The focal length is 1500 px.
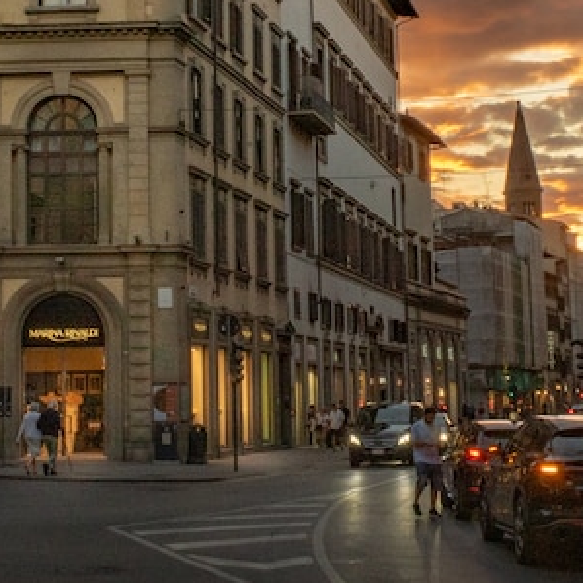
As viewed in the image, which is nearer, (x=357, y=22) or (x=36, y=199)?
(x=36, y=199)

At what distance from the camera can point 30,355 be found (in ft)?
135

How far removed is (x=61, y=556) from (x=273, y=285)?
35.8m

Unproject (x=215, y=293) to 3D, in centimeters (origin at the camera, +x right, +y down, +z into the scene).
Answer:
(-230, 6, 4562)

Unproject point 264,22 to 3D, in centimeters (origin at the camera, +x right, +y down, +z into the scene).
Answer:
(-96, -961, 5335)

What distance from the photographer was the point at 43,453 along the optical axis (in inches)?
1616

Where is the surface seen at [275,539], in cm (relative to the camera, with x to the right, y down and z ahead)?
(-21, 323, 2000)

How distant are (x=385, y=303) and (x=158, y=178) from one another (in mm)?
34902

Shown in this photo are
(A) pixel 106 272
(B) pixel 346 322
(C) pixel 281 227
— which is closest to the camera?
(A) pixel 106 272

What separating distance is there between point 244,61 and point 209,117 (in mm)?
5625

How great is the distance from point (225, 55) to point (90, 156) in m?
8.12

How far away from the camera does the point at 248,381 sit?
162 ft

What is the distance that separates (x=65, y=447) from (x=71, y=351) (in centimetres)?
264

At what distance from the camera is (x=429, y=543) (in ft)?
64.9

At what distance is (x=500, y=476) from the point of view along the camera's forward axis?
19480 millimetres

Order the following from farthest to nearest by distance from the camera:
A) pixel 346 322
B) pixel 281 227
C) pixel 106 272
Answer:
pixel 346 322 → pixel 281 227 → pixel 106 272

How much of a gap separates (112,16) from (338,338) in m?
25.3

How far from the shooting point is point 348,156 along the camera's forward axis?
67.7 metres

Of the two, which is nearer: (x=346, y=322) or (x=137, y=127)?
(x=137, y=127)

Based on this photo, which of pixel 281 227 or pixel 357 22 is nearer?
pixel 281 227

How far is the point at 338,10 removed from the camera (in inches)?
2661

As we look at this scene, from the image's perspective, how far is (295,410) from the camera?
183ft

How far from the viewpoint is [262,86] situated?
52538 millimetres
